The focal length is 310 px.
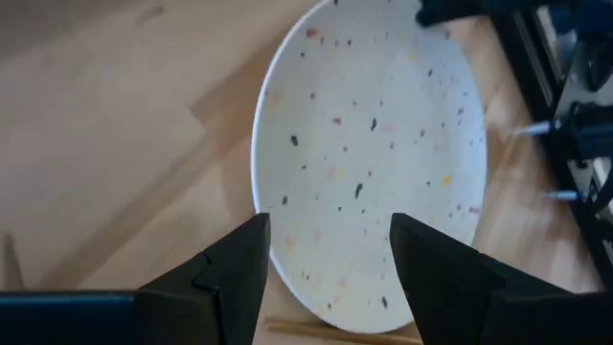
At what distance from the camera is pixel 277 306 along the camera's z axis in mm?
158

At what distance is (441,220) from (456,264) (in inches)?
6.95

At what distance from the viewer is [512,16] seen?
0.340 metres

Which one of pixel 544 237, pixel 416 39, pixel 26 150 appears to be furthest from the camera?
pixel 544 237

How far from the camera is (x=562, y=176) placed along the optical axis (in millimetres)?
401

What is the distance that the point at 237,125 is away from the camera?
0.155 metres

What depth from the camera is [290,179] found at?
0.163 metres

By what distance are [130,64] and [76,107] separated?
0.028 m

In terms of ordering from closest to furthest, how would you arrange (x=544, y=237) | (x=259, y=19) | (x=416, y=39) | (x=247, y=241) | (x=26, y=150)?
1. (x=247, y=241)
2. (x=26, y=150)
3. (x=259, y=19)
4. (x=416, y=39)
5. (x=544, y=237)

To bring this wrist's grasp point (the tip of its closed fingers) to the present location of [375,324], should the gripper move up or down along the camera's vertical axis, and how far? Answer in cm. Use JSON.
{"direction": "down", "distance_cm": 6.7}

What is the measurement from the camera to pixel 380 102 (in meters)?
0.208

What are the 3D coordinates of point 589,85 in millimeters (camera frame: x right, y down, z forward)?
(370, -118, 405)

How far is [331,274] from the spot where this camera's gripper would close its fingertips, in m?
0.071

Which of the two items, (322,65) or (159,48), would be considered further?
(322,65)

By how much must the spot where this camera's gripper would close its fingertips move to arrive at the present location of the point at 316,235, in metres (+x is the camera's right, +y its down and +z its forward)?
(-0.006, 0.014, 0.060)

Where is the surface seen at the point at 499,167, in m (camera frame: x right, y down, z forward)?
(0.198, -0.009, 0.321)

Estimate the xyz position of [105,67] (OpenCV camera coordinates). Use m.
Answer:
(-0.082, -0.044, 0.124)

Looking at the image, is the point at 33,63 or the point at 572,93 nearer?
the point at 33,63

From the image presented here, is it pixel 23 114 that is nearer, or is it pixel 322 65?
pixel 23 114

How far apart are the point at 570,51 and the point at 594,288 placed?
1.130 ft

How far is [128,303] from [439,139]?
0.243 meters

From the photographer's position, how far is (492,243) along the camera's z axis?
0.295 m

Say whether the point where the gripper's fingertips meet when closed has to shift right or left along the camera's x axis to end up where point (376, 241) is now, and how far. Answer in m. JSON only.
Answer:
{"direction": "right", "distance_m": 0.033}

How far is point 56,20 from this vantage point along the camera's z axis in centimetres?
11.7

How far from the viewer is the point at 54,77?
0.114 meters

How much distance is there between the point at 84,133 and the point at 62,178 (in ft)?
0.061

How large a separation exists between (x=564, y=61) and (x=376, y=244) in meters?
0.404
